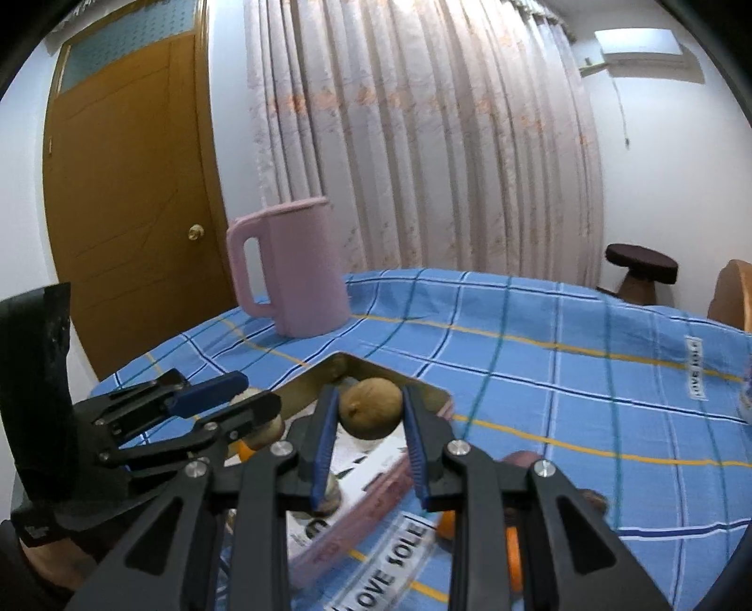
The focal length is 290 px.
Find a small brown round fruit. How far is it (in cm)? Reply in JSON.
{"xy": [369, 406], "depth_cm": 10.6}
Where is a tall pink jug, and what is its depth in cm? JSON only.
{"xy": [306, 289], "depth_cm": 44.0}
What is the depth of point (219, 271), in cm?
102.7
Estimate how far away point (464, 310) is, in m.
0.41
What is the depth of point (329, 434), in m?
0.09
